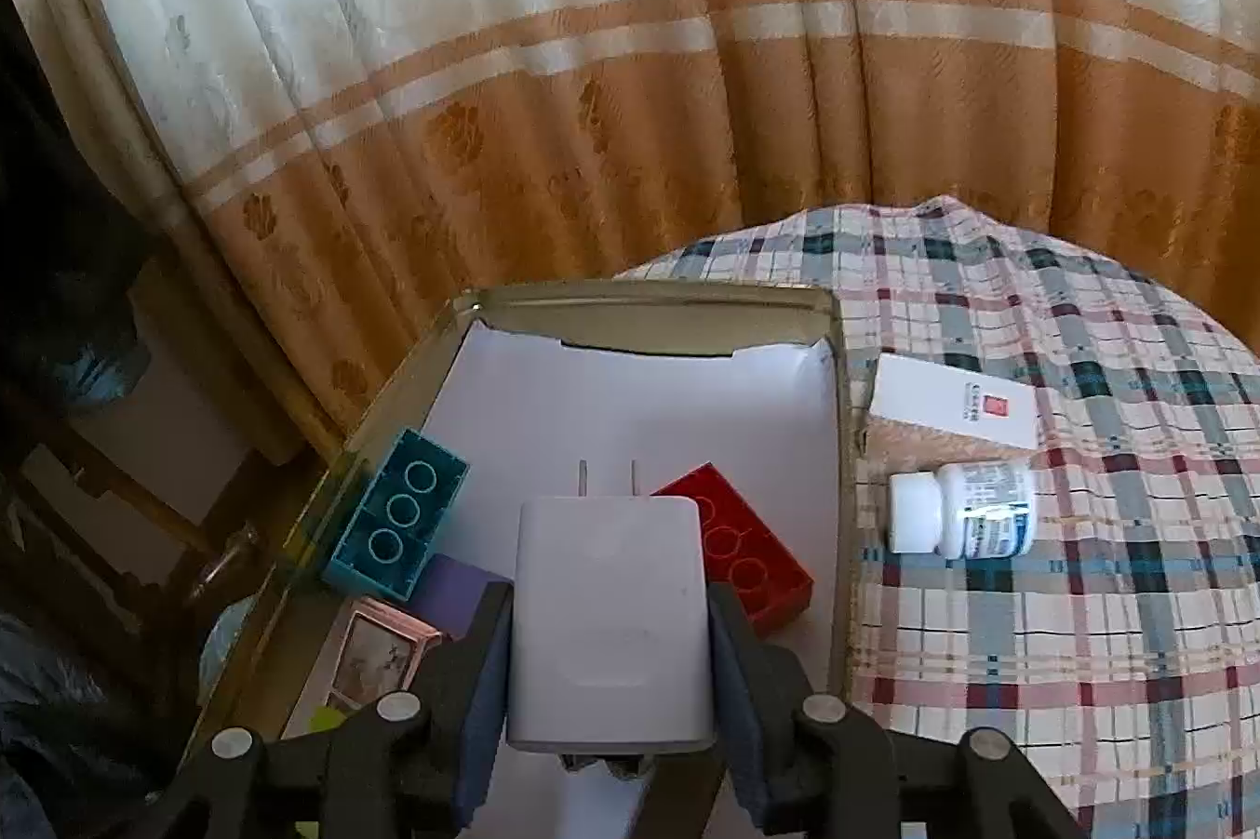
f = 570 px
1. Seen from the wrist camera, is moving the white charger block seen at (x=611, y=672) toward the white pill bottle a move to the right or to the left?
right
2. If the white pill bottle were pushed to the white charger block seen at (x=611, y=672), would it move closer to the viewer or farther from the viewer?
closer
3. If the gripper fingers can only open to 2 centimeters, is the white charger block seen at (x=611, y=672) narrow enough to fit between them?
no
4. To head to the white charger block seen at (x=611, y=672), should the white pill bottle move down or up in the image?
down
